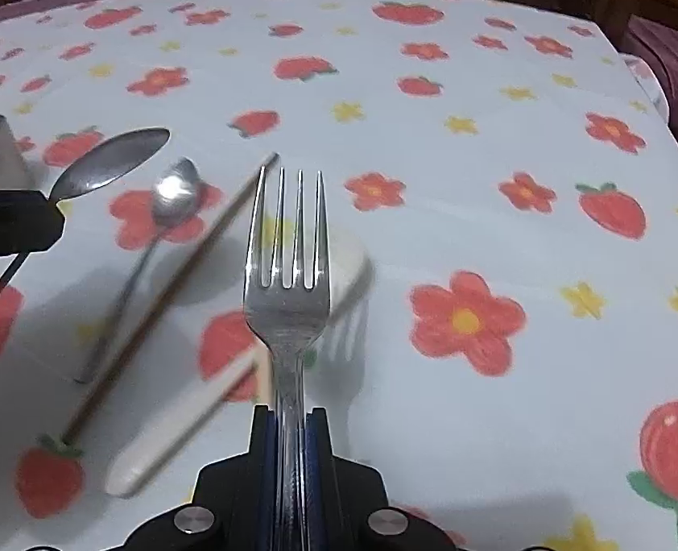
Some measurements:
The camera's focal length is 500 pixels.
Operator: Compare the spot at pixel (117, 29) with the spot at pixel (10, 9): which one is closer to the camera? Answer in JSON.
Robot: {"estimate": "spot at pixel (117, 29)"}
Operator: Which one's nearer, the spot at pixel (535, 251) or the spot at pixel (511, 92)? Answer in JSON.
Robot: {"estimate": "spot at pixel (535, 251)"}
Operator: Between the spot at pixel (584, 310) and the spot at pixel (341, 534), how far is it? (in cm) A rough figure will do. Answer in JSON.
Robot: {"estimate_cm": 20}
